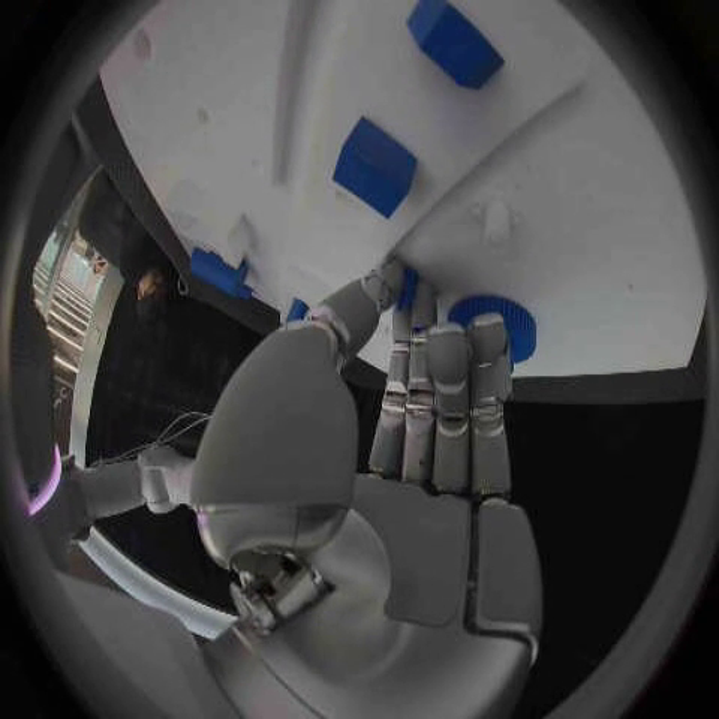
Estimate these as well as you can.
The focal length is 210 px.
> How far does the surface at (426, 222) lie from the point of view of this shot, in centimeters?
~8.0 cm
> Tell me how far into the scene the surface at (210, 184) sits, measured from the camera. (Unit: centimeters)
~9.0 cm
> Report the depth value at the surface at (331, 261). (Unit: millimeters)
~132 mm
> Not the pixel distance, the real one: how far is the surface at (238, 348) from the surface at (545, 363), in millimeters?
~723 mm
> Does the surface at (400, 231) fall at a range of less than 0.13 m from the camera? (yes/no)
Yes
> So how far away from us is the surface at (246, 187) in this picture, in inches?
~3.7 in
